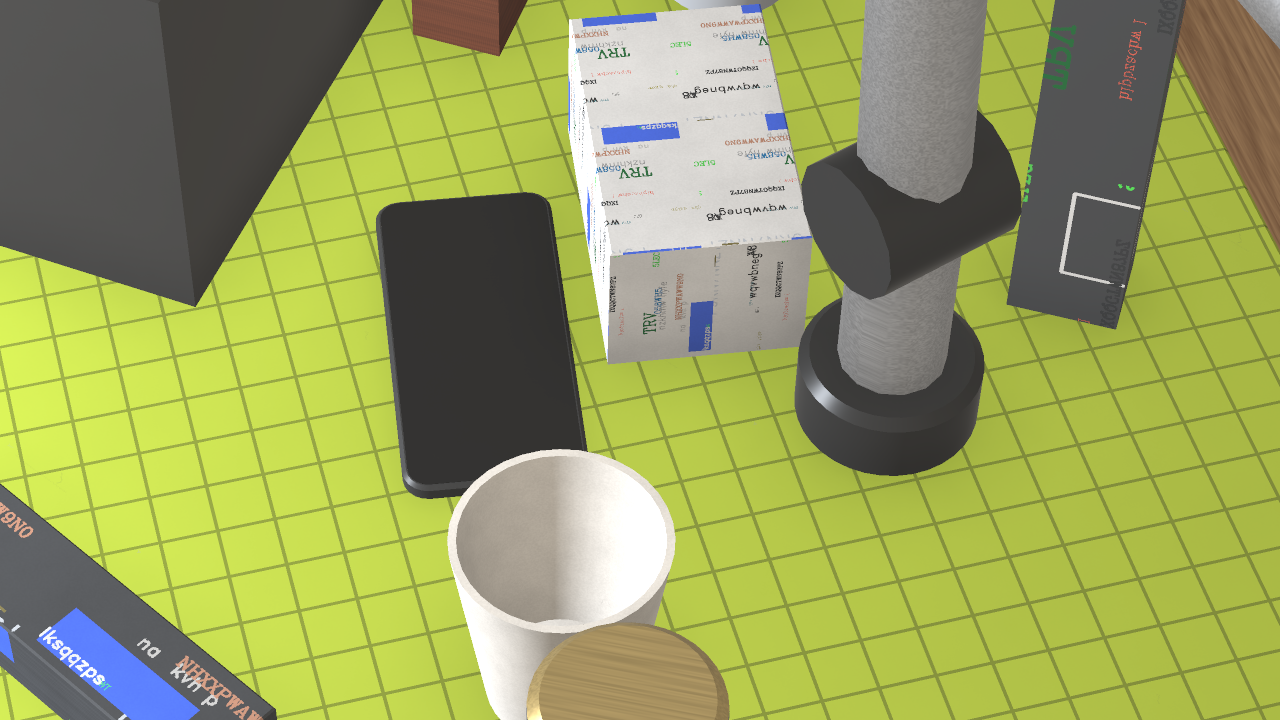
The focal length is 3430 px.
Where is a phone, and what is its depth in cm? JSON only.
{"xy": [475, 337], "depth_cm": 135.4}
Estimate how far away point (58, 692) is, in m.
1.232
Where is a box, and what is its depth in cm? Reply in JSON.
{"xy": [687, 184], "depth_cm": 132.9}
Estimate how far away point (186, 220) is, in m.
1.333
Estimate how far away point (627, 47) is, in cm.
137.5
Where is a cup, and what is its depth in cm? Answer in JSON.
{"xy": [554, 560], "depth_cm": 125.3}
